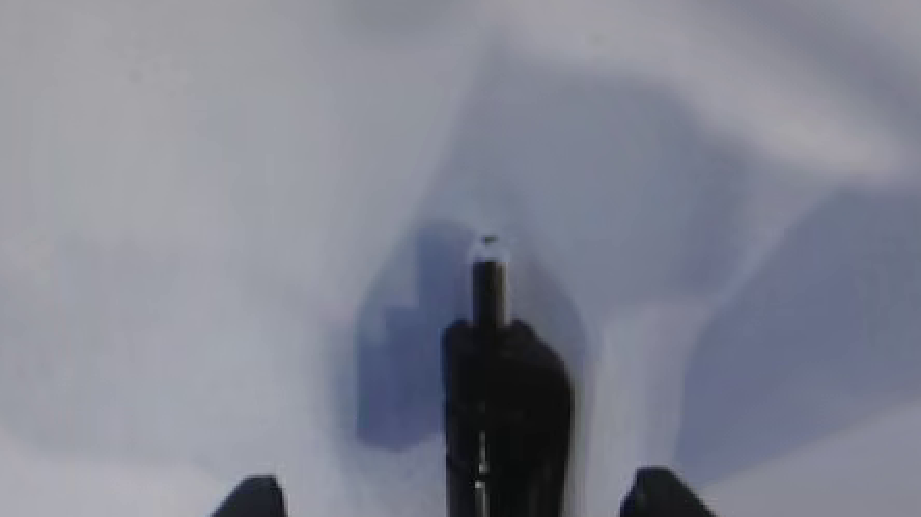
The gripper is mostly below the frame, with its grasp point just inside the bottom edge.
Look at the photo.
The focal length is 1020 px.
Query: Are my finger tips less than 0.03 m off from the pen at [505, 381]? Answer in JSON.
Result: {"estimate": true}
